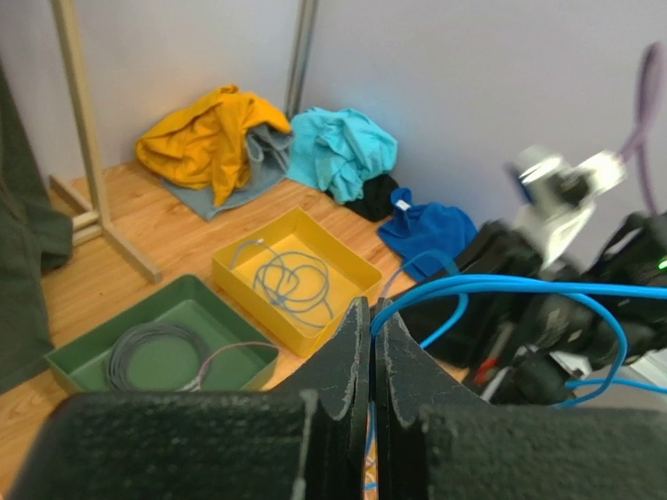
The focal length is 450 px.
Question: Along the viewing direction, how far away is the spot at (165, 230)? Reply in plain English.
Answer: Approximately 30.3 inches.

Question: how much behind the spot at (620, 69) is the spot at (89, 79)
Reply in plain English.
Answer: Just about 3.8 inches.

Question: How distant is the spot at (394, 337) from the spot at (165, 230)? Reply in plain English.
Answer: About 28.6 inches.

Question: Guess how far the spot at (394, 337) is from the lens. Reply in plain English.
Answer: 4.2 inches, roughly.

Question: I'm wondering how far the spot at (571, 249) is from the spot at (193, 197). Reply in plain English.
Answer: About 27.4 inches.

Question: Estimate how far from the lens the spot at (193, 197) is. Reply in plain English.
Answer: Close to 32.6 inches.

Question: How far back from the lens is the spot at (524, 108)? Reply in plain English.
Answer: The camera is 29.4 inches from the spot at (524, 108).

